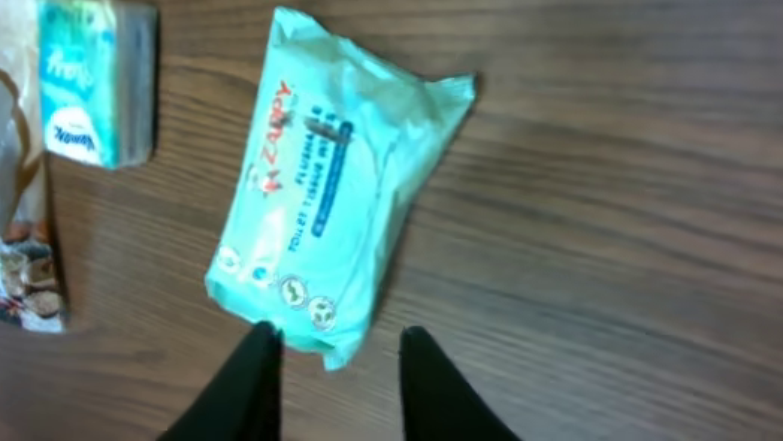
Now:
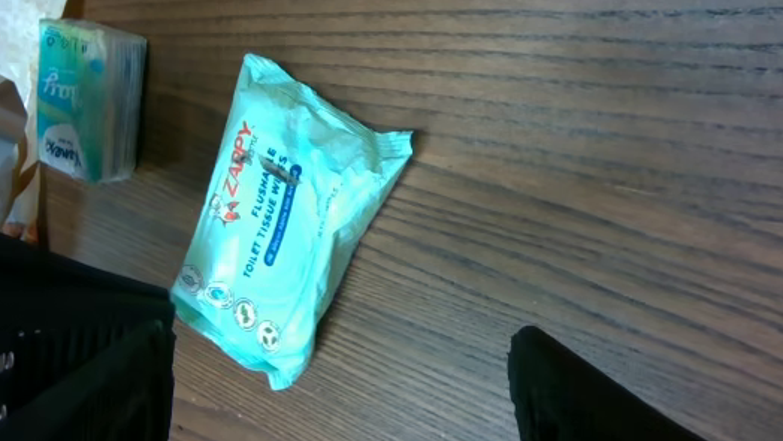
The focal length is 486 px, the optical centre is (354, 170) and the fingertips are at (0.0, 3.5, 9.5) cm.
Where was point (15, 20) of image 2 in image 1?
out of view
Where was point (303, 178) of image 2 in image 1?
[355, 135]
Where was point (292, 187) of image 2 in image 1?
[342, 147]
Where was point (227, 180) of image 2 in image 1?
[265, 147]
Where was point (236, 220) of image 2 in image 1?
[278, 190]
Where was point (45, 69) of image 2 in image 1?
[47, 48]
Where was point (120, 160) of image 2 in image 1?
[137, 141]
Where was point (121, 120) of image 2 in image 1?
[136, 96]
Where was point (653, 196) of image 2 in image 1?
[743, 121]
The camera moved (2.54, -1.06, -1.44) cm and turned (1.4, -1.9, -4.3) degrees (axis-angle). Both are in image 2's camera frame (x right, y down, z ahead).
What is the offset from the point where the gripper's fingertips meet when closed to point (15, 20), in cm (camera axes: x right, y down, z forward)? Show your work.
Same point in image 1: out of view, so can't triangulate
Depth ≈ 25.7 cm
Right of the camera ≈ -18.2 cm
Down from the camera ≈ -8.1 cm
Offset = (right, down, depth) - fingertips = (-18.2, -8.1, 25.7) - (0.0, 3.5, 9.5) = (-18.2, -11.6, 16.2) cm
Between the fingers? no
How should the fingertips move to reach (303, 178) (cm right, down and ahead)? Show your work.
Same point in image 1: (355, 135)
Lens distortion: small
Without the rotation = (355, 135) rotated by (-1.4, 1.9, 4.3) degrees = (373, 148)
Disparity in x = 373 - 303 = 70 px
Pixels from centre = 373 - 354 = 19 px
Depth = (focal length × move right - pixels from centre × move ahead) / disparity = (486 × 2.54 - 19 × (-1.44)) / 70 = (1234.44 - (-27.36)) / 70 = 1261.8 / 70 = 18.0 cm
Right of the camera = (x - centre x) × depth / focal length = (303 - 354) × 18.0 / 486 = -1.9 cm
Down from the camera = (y - centre y) × depth / focal length = (178 - 170) × 18.0 / 486 = 0.3 cm
Offset = (right, down, depth) - fingertips = (-1.9, 0.3, 18.0) - (0.0, 3.5, 9.5) = (-1.9, -3.2, 8.5) cm
Between the fingers? no
